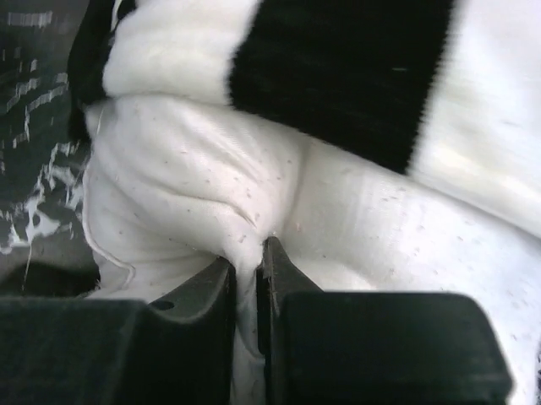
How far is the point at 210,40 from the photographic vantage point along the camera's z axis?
12.4 cm

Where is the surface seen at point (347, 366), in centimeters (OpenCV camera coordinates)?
(0.7, 1.5, 3.1)

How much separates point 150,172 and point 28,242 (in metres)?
0.167

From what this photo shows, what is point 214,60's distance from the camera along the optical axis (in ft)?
0.402

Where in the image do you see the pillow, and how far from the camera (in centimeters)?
[169, 194], 12.8 centimeters

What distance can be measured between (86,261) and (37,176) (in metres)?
0.070

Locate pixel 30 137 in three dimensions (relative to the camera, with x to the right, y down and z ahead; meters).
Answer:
(-0.174, -0.049, 0.237)

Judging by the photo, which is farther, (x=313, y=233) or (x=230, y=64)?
(x=313, y=233)

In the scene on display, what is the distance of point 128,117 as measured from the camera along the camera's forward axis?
0.134m

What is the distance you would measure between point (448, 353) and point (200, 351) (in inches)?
1.56

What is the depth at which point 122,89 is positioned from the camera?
13.3cm

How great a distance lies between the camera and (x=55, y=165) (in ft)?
0.792

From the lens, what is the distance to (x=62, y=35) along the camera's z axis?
247 millimetres

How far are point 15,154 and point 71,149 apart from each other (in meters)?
0.035

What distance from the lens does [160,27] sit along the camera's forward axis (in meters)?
0.128

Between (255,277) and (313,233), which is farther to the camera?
(313,233)

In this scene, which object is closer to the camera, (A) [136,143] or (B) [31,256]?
(A) [136,143]

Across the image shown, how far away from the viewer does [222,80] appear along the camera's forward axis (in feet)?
0.403

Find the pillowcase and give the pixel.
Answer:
[338,76]
